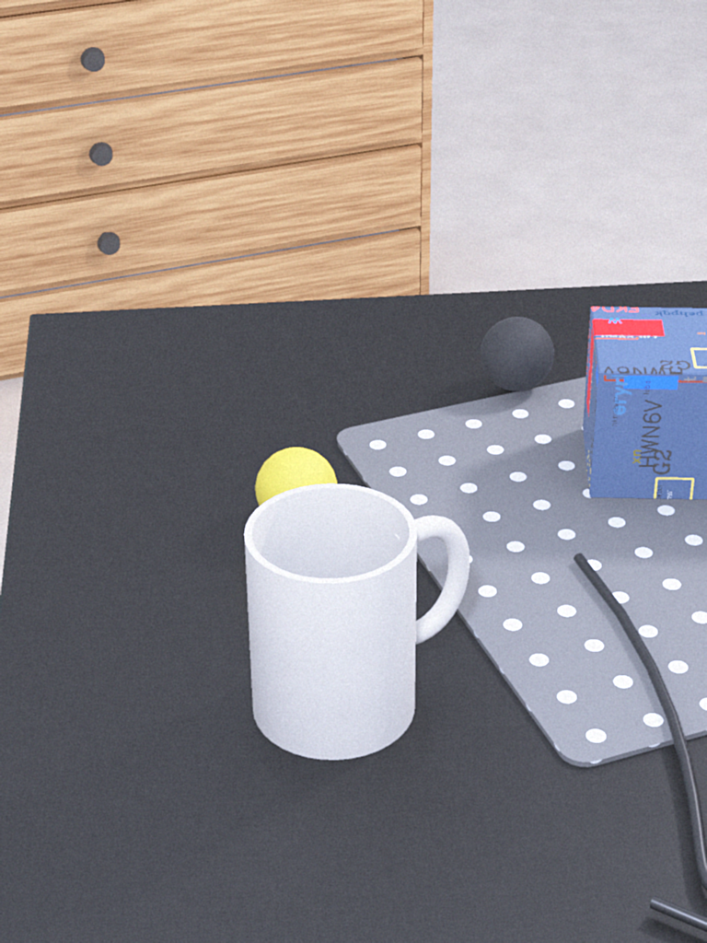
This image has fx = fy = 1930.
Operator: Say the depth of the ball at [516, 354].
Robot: 1.100 m
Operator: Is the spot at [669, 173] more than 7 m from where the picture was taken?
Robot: no
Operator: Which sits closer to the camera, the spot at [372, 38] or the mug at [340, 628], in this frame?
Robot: the mug at [340, 628]
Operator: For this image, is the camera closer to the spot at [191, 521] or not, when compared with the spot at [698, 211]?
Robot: yes
